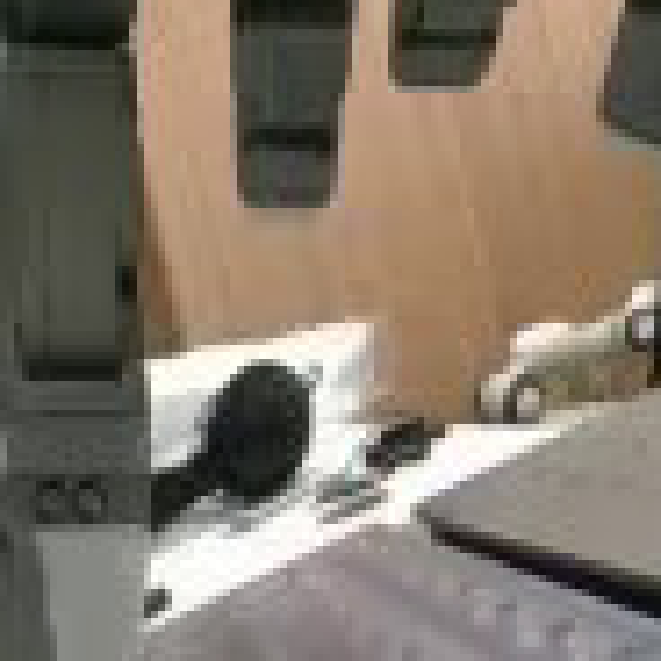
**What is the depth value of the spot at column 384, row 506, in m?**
0.74 metres.

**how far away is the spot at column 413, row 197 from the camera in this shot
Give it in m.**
2.79 metres.

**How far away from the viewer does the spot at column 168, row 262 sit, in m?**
2.60 metres.

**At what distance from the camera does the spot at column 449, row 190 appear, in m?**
2.83 metres.

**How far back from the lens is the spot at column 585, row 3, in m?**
3.12 metres.

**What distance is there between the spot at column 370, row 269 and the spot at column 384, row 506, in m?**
2.02 metres.

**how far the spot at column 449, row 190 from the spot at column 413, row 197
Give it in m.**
0.11 metres.

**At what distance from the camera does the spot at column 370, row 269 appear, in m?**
2.75 metres.

